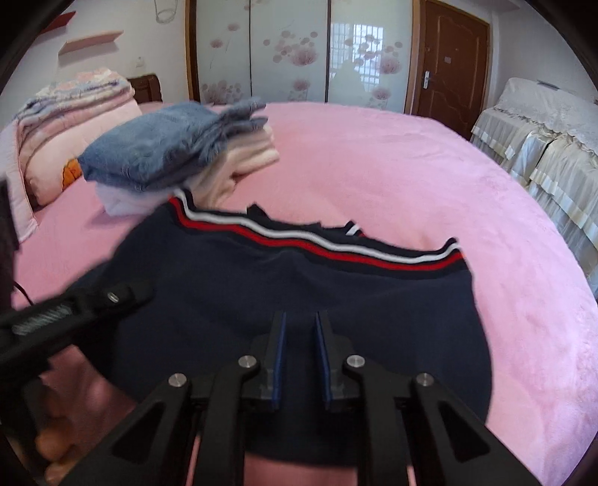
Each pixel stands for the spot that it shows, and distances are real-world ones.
What distance is there between point (394, 309) and point (159, 154)? Tell me briefly.
=> About 31.0 cm apart.
What's farther from the viewpoint: point (336, 306) or point (293, 81)? Tell me briefly.
=> Point (293, 81).
distance from camera to point (394, 309)? Tell me briefly.
=> Close to 14.1 cm.
If I'm looking through this camera, how far away is point (232, 371)? Tell me briefly.
=> 7.0 cm from the camera.
Is point (159, 154) farther from the camera than point (246, 147)? Reply YES or NO.
=> NO
Estimate how far from the lens point (426, 197) is. Tell me briefly.
=> Close to 31.3 cm.
Distance of point (232, 371) relative to point (426, 197)? Answer in a sentence.
=> That's roughly 35.5 cm.
